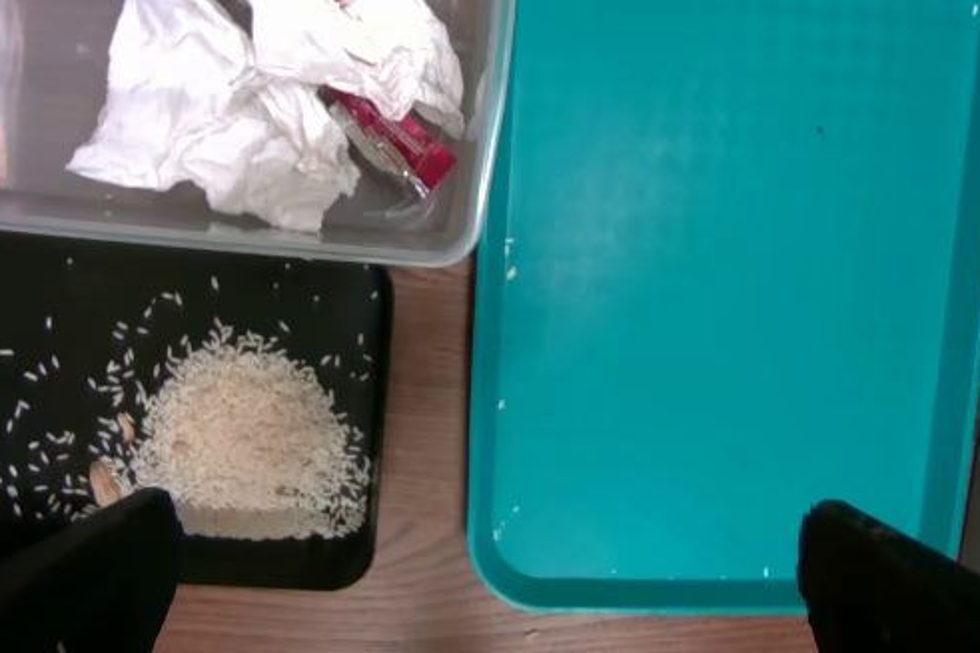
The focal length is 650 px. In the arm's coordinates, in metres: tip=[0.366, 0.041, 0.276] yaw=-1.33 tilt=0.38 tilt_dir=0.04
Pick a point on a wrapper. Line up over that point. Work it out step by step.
Wrapper: pixel (386, 134)
Going straight down, the gripper lands at: (453, 310)
Offset right in the picture ≈ -0.035 m
Offset up in the picture ≈ 0.093 m
Picture right, in the arm's axes = (cos(yaw), sin(yaw)) = (cos(-1.33), sin(-1.33)) = (0.238, -0.971)
Picture up, in the arm's axes = (-sin(yaw), cos(yaw)) = (0.971, 0.238)
Move = offset right × picture right + offset up × picture up = -0.035 × (0.238, -0.971) + 0.093 × (0.971, 0.238) = (0.082, 0.056) m
Goal = tip + move = (0.366, 0.041) + (0.082, 0.056) = (0.448, 0.097) m
Distance to move = √(0.082² + 0.056²) = 0.099 m
Lined up to begin with (within 0.02 m)? 0.099 ≥ 0.02, so no
